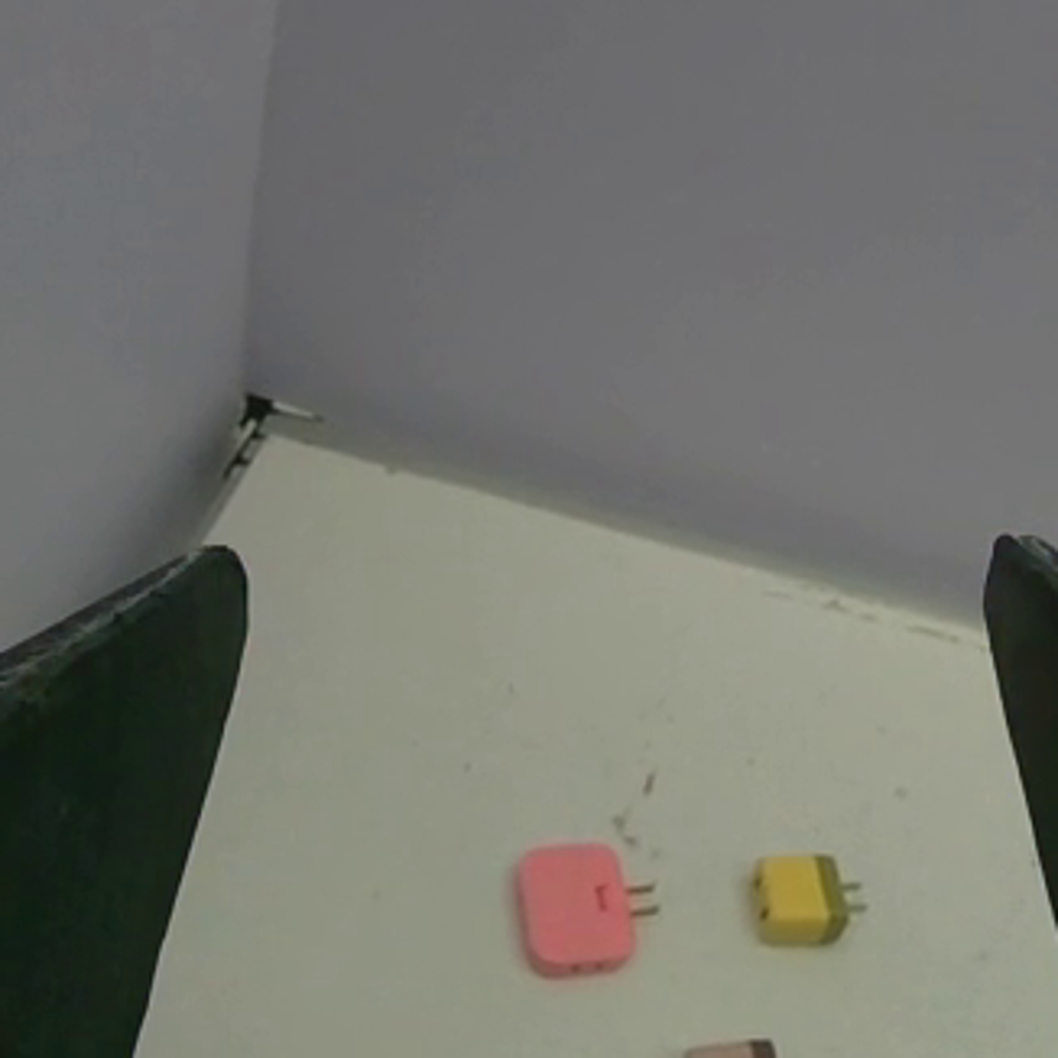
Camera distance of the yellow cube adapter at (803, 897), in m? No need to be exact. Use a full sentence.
Relative to the camera, the yellow cube adapter at (803, 897) sits at a depth of 0.68 m.
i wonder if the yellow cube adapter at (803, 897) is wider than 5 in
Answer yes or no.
No
